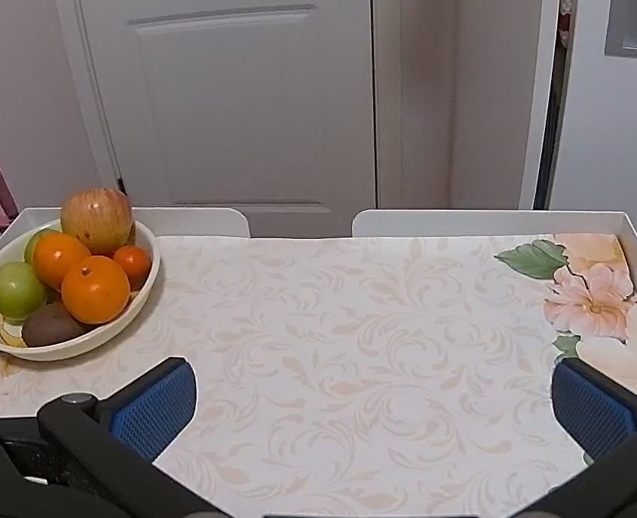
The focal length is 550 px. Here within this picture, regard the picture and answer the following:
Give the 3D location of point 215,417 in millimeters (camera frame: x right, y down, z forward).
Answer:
(-78, 118, 406)

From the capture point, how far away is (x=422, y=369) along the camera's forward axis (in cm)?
42.7

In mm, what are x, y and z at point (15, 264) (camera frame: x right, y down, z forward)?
(-288, 8, 478)

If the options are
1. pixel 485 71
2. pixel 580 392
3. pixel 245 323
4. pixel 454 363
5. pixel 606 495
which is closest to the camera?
pixel 606 495

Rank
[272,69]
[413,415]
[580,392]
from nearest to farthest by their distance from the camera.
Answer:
[580,392]
[413,415]
[272,69]

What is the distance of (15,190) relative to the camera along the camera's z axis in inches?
47.54

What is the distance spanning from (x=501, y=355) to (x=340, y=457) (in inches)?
6.09

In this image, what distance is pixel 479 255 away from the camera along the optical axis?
526mm

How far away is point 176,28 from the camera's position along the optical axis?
4.293ft

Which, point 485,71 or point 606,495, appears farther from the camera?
point 485,71

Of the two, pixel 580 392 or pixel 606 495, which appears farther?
pixel 580 392

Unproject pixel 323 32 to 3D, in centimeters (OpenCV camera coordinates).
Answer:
(0.5, -54.4, 127.6)

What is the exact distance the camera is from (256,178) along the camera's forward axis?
1.57 m

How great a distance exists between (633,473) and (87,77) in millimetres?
1600

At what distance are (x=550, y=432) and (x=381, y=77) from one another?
1.12 meters

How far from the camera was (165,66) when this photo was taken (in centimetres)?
138.0

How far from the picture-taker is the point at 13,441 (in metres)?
0.08

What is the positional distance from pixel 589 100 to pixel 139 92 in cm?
123.5

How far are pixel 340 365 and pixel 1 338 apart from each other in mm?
319

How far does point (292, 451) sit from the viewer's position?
0.38m

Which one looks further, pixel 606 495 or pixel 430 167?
pixel 430 167

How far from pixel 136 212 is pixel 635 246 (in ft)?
1.64

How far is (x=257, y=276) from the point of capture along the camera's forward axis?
1.739ft
